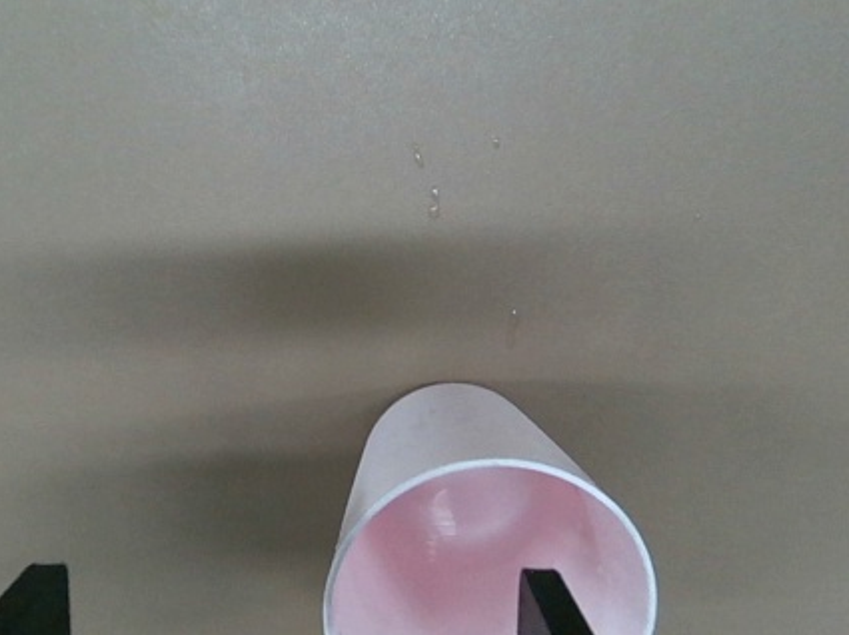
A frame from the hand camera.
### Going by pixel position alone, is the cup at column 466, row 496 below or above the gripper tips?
above

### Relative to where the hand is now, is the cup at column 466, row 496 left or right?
right

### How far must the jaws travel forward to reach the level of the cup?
about 8.8cm

